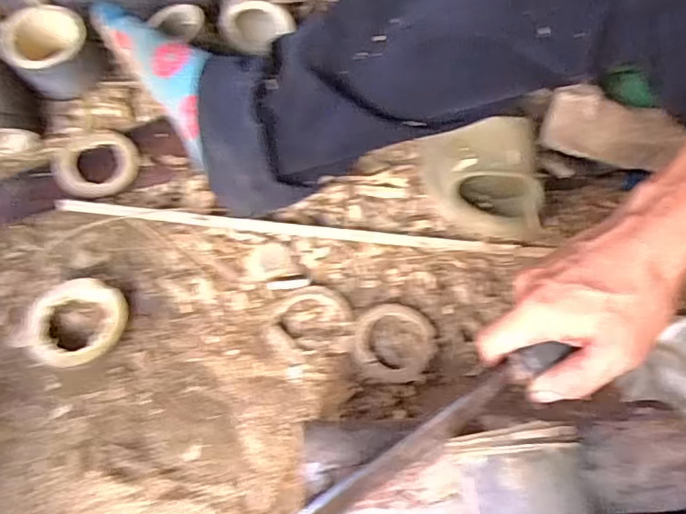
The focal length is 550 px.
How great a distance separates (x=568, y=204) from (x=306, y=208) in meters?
0.259

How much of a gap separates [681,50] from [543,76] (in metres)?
0.095

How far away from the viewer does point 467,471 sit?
31.9cm

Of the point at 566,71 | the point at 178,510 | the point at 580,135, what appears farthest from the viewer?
the point at 580,135

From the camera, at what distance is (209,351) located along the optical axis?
1.500 feet

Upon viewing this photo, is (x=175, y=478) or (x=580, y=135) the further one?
(x=580, y=135)

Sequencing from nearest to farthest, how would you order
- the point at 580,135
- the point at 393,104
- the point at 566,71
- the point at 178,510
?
1. the point at 178,510
2. the point at 566,71
3. the point at 393,104
4. the point at 580,135

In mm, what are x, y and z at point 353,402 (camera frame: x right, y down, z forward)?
(9, 115, 433)

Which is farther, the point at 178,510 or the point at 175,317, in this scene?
the point at 175,317

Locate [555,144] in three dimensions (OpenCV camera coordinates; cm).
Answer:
(21.0, -11.2, 54.6)

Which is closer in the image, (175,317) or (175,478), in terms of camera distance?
(175,478)

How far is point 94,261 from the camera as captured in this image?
48.2cm

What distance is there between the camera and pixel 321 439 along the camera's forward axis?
1.176 feet

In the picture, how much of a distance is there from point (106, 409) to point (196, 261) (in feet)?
0.465

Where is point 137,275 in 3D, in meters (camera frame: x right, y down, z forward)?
(-0.179, 0.016, 0.479)

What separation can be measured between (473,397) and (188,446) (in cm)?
22.0

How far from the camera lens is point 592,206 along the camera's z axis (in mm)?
545

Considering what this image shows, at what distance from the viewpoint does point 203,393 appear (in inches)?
17.26

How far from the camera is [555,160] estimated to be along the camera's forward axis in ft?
1.821

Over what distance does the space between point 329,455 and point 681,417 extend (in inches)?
9.82

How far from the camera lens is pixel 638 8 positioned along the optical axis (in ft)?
1.285

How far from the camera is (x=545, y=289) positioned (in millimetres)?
315

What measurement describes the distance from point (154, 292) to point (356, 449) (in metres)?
0.230
